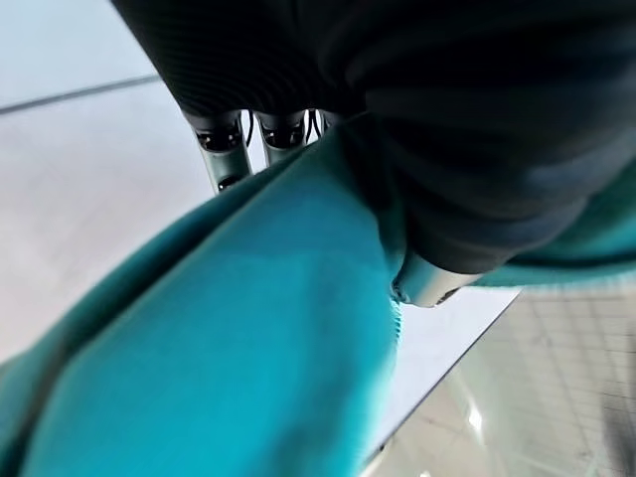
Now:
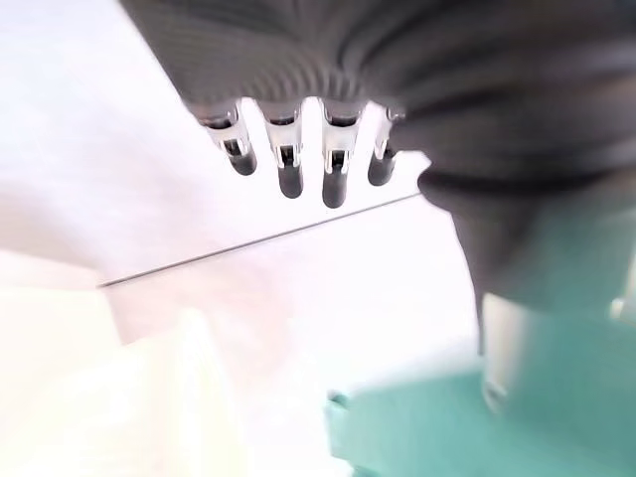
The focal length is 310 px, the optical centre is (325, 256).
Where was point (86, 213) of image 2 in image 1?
out of view
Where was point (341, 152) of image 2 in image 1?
moved
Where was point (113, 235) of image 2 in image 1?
out of view
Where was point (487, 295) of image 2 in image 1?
on the gripper
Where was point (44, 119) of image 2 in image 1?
out of view
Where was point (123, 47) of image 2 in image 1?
out of view
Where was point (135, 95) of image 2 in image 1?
out of view
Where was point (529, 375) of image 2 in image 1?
moved
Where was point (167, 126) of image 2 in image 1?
out of view
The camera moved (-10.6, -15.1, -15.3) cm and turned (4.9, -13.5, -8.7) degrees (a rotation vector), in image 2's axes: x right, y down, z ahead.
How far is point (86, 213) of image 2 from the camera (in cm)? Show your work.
Same point in image 1: out of view, so can't triangulate
Estimated depth ≈ 47.9 cm
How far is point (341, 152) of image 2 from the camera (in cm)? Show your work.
Same point in image 1: it moved, so can't triangulate
Estimated depth ≈ 15.9 cm
